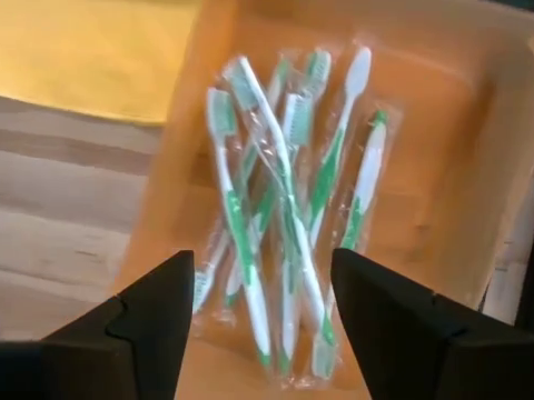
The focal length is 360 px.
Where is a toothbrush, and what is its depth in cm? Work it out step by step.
Location: (219, 107)
Opposite edges: (216, 89), (265, 367)
Apparent size = sqrt((265 - 216)^2 + (367 - 89)^2) = 282 px
Real size ≈ 18.7 cm
Distance from the camera = focal length * real size / apparent size = 360 * 18.7 / 282 = 23.9 cm
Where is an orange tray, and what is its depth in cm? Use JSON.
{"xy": [476, 59], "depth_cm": 21.9}
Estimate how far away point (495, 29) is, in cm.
19.4
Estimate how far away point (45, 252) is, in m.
0.267
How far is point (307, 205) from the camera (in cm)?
23.9
